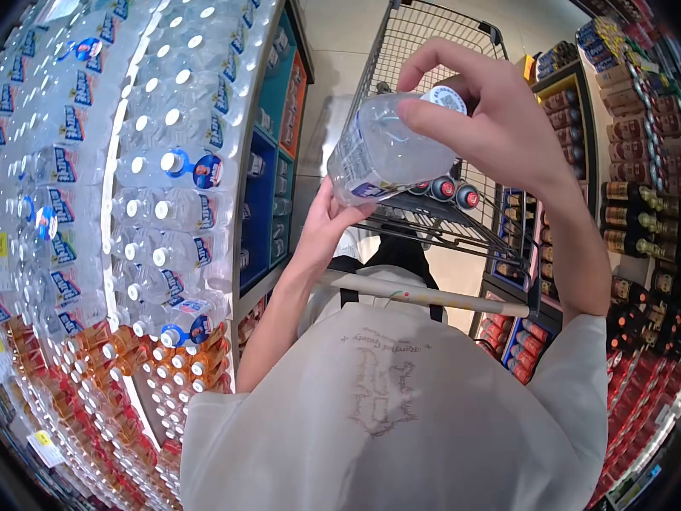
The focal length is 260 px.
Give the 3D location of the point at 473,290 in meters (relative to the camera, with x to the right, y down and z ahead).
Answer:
(0.771, 0.204, 1.373)

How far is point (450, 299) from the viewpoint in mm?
423

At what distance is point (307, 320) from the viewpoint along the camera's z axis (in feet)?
1.492

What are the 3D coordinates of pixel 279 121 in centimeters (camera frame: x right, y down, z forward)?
(-23.0, -50.4, 87.8)

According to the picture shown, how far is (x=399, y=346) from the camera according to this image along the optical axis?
30.7 cm

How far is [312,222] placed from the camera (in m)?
0.332

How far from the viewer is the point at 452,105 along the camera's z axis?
13.6 cm

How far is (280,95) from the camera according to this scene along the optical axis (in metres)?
0.832

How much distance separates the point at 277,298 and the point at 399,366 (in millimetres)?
186

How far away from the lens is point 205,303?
52.0 centimetres

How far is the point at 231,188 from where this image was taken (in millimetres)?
550

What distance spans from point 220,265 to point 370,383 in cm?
49.4

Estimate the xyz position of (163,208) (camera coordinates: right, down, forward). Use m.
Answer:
(-0.291, -0.077, 0.354)

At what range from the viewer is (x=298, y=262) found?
337 millimetres

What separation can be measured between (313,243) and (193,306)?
342 mm

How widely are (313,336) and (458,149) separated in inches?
11.65
